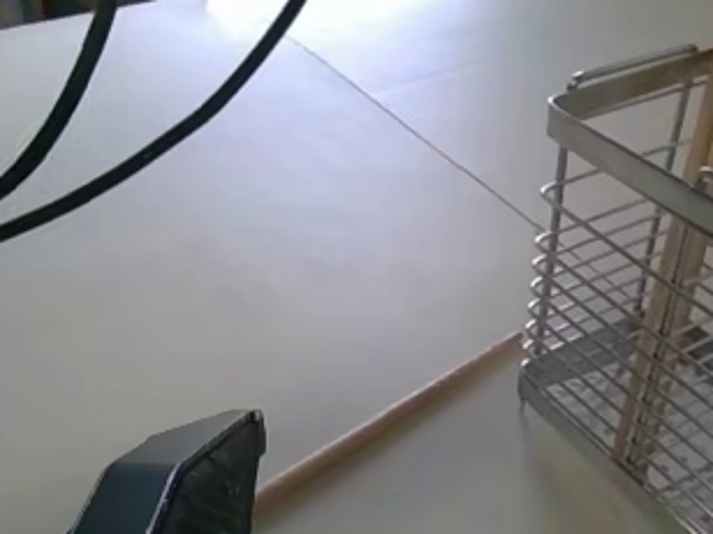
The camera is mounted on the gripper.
The spot at pixel x=667, y=361 lies at roughly 12.3 inches from the camera.
From the look of it, the spot at pixel x=399, y=153 is 22.6 inches from the camera.
Going straight from the spot at pixel x=533, y=347 to the spot at pixel x=579, y=488 covers 2.4 inches.
In the real scene, the spot at pixel x=399, y=153 and the spot at pixel x=667, y=361 are separated by 11.5 inches, point to point.
